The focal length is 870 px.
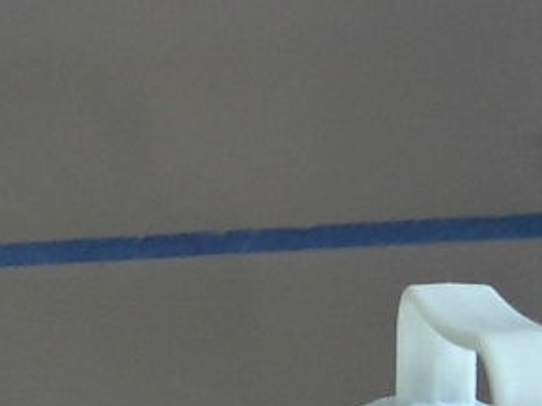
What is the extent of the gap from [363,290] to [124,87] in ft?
0.418

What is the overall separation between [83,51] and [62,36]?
11mm

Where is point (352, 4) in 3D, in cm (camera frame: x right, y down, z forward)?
(3.2, -7.9, 35.4)

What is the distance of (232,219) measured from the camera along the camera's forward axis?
0.351m

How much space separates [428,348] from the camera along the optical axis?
0.613 feet

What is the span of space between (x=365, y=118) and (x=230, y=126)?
5.4cm

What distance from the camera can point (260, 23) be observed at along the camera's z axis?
1.166 feet

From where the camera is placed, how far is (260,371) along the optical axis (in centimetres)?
34.6

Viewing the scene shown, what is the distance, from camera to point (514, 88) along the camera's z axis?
0.348m

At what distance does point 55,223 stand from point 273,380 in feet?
0.361

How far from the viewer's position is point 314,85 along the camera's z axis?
0.353 metres

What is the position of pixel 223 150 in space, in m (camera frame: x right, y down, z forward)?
(-0.019, -0.021, 0.353)

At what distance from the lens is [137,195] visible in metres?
0.354

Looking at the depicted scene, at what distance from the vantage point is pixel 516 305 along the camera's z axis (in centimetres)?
34.3

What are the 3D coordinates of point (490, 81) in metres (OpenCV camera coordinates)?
(0.086, -0.047, 0.349)

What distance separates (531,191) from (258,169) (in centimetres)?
10.7

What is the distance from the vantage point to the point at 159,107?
0.355 meters

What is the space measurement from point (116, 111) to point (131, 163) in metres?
0.022
